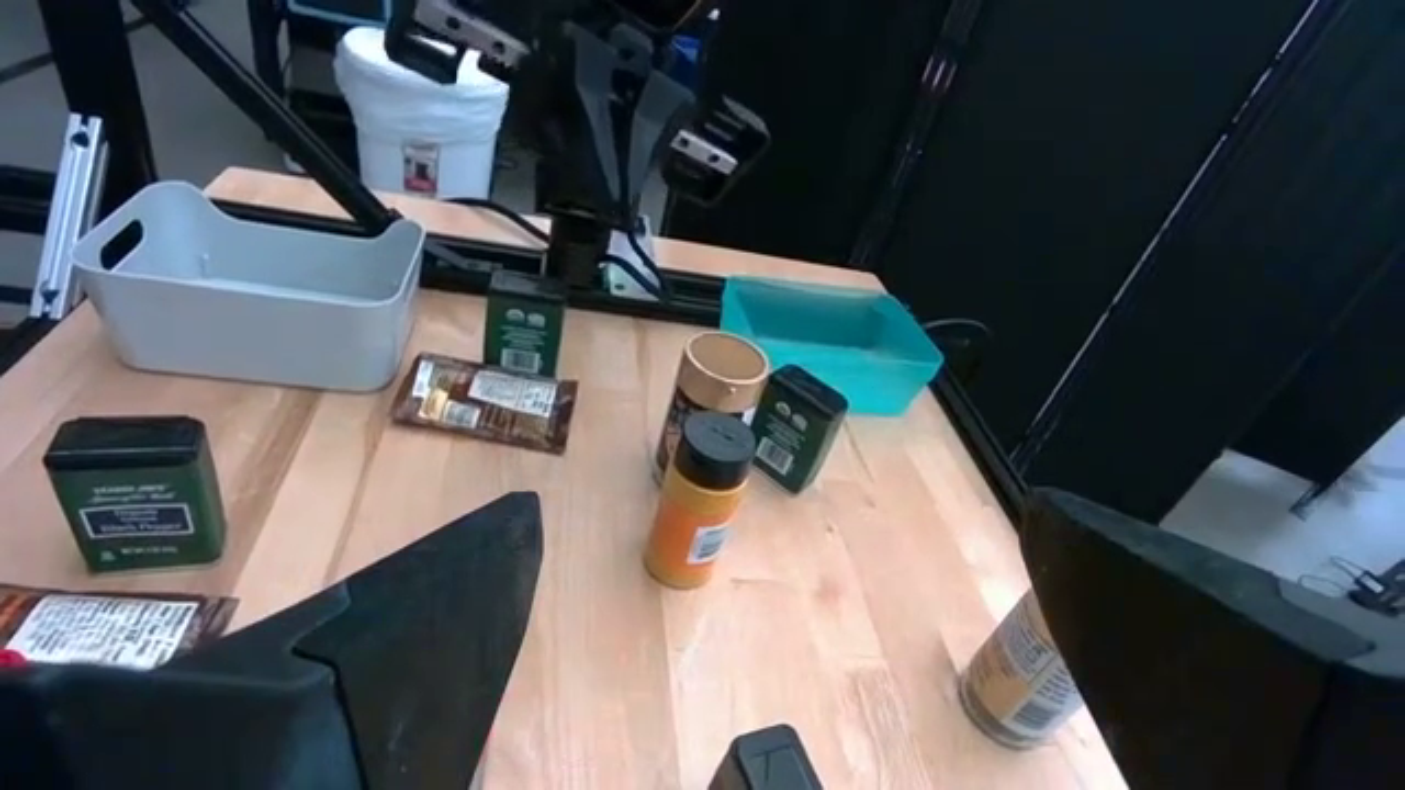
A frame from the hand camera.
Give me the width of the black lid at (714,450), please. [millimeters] About 39 mm
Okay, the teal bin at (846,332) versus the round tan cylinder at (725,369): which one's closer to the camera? The round tan cylinder
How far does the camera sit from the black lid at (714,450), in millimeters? About 389 mm
